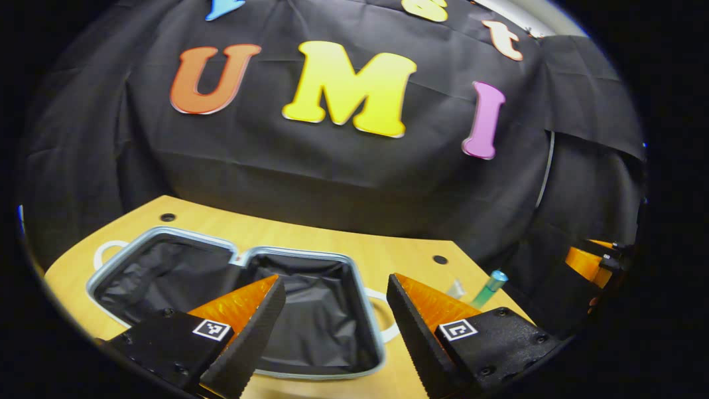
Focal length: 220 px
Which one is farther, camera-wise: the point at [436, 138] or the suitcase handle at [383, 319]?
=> point at [436, 138]
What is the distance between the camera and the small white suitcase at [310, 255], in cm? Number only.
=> 39.4
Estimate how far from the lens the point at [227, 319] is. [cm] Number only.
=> 7.1
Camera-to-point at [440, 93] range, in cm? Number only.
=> 53.7
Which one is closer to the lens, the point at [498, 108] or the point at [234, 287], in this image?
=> point at [234, 287]
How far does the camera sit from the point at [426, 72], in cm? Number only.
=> 50.9
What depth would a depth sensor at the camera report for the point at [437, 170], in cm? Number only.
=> 61.7
